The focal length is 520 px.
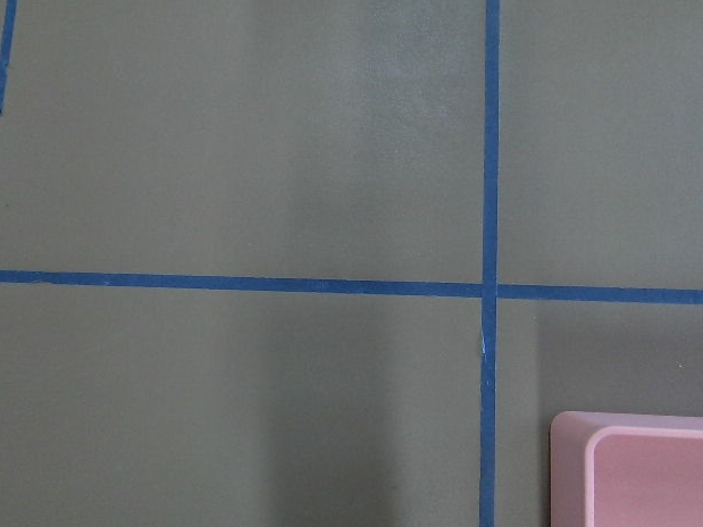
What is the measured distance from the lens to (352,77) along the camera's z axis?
0.405m

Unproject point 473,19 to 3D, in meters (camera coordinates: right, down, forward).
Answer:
(0.093, -0.186, 0.400)

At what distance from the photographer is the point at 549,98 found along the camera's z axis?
388 millimetres

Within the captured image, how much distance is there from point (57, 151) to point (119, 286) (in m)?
0.125

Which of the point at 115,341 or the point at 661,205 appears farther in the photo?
the point at 115,341

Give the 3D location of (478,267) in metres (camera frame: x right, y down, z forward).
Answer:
(0.092, 0.003, 0.380)

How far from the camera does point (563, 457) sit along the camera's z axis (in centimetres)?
31.6

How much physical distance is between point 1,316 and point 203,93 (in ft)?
0.783

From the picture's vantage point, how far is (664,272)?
0.366 m

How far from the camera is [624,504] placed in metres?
0.351

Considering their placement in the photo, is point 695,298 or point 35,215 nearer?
point 695,298

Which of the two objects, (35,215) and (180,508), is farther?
(35,215)

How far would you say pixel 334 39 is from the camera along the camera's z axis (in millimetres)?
410

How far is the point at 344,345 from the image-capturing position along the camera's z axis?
38.4cm

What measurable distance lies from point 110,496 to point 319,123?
1.054ft

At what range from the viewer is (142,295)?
0.404m

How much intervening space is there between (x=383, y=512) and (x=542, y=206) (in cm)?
24.5

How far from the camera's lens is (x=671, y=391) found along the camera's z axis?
357 mm

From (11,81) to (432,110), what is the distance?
0.350 meters

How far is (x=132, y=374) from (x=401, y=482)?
21.5cm

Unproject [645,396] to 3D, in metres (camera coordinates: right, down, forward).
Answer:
(0.200, 0.091, 0.358)
